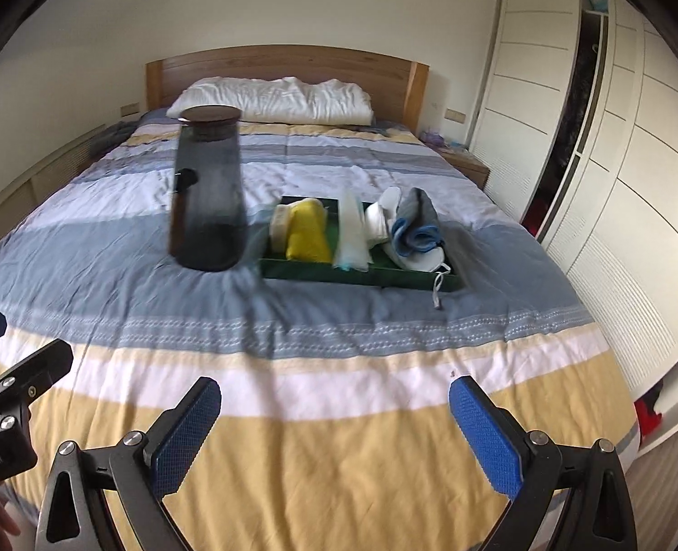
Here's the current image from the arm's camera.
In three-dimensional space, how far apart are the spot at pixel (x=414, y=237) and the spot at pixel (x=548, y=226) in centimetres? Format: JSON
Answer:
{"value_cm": 129.7}
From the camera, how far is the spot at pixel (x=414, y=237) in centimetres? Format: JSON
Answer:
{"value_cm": 49.7}
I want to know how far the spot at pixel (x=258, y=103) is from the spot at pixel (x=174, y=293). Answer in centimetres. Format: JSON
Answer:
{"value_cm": 124.6}
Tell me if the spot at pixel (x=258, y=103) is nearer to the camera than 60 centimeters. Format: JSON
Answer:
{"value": false}
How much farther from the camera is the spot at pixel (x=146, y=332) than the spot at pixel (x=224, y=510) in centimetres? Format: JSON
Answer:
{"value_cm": 13.6}
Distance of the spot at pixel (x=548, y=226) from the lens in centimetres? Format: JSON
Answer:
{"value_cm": 124.1}
